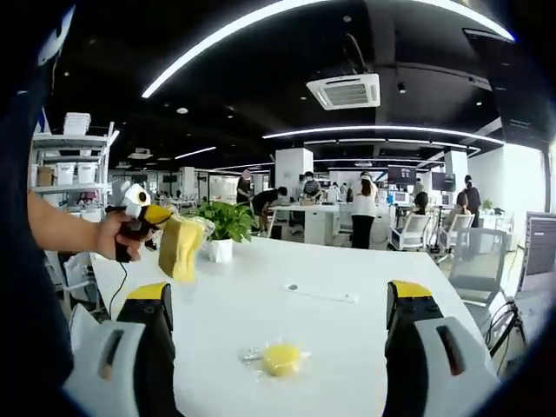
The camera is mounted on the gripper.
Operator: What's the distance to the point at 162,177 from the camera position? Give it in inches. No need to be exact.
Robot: 216in
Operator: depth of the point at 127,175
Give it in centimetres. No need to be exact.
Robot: 462cm
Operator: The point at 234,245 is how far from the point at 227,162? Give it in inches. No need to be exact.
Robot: 194in
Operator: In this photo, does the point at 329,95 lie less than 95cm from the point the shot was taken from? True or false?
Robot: False
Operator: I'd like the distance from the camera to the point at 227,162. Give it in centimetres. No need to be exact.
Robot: 562cm
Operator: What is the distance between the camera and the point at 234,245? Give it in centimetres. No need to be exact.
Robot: 119cm
